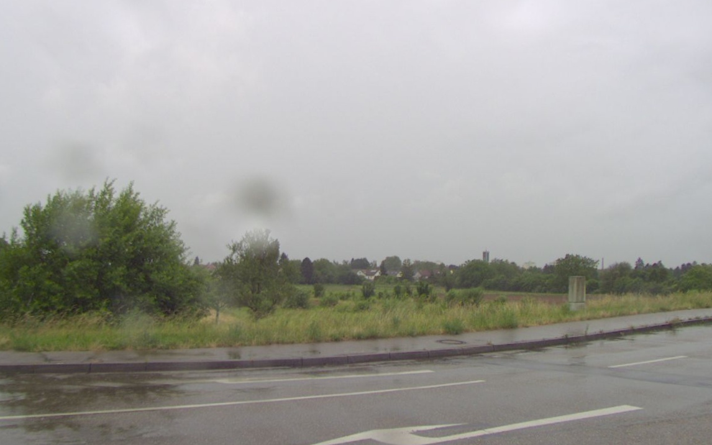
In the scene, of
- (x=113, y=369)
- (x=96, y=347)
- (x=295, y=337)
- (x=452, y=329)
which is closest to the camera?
(x=113, y=369)

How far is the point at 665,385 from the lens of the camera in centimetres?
933

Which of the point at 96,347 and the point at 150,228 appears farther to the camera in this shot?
the point at 150,228

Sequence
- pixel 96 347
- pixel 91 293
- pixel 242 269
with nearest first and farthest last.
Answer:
pixel 96 347
pixel 91 293
pixel 242 269

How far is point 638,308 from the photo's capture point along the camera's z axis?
24769 millimetres

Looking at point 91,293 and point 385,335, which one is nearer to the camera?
point 385,335

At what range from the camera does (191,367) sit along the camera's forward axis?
11.1 m

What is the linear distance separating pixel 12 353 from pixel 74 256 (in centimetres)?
919

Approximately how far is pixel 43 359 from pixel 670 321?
1904 cm

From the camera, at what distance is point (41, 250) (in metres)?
21.7

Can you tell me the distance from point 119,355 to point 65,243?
9.78 meters

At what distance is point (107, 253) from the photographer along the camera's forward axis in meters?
20.2

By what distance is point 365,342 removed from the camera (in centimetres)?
1424

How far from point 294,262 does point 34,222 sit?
29185 millimetres

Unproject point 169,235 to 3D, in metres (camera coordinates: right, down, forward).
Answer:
(-7.18, 0.45, 23.10)

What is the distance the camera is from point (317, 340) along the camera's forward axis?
14.3m

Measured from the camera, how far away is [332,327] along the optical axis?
15622mm

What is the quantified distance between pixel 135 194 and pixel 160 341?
994 cm

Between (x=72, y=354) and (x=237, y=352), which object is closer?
(x=72, y=354)

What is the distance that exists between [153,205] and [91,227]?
3390 mm

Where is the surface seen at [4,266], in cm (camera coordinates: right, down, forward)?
(-1391, 164, 2291)

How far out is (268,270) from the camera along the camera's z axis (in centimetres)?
4811

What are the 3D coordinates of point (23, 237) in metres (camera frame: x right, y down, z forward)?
(-12.94, 0.52, 22.72)
